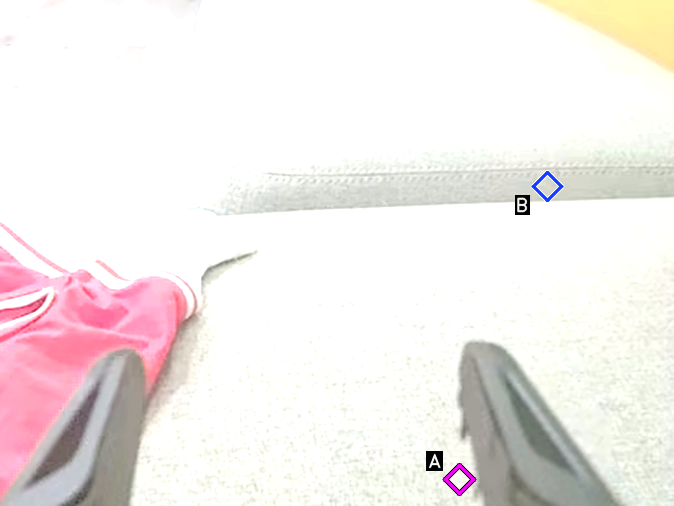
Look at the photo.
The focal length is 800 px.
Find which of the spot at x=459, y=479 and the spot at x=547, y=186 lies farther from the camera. The spot at x=547, y=186.
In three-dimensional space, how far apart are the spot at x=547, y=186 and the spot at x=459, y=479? 45.8 centimetres.
